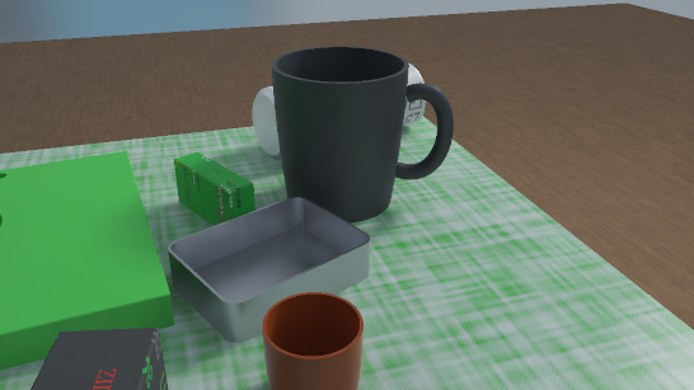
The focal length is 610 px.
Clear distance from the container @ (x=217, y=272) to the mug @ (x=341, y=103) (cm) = 1
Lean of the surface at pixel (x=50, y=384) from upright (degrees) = 90
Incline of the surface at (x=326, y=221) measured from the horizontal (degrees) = 90
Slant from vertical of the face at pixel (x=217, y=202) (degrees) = 0
